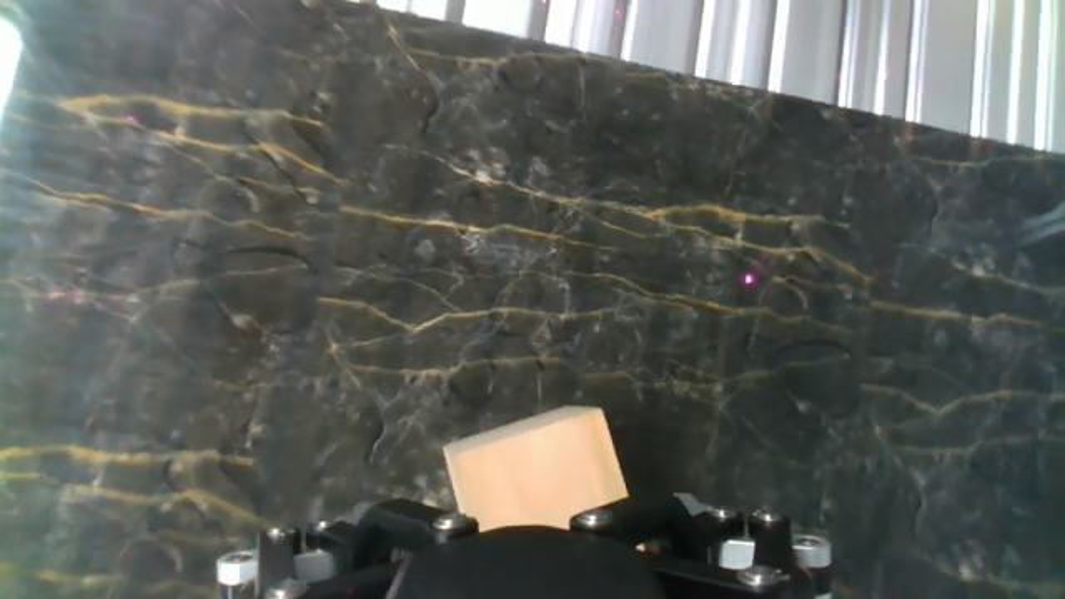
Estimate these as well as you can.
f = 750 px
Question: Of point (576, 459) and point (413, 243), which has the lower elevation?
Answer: Point (413, 243).

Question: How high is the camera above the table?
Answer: 33.7 centimeters.

